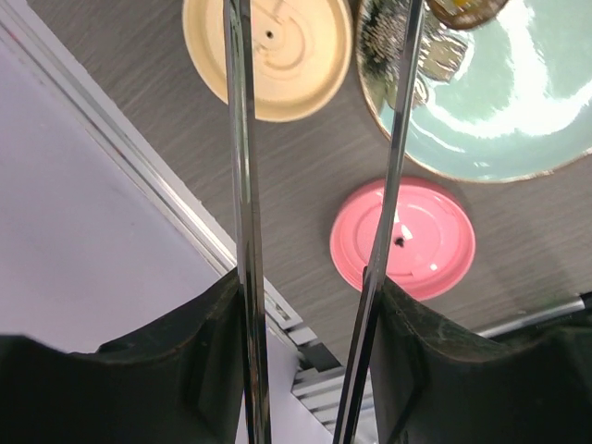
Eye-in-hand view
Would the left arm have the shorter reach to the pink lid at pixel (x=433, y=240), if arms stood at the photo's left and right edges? No.
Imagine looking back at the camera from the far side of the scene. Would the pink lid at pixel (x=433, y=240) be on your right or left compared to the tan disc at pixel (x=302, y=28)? Left.
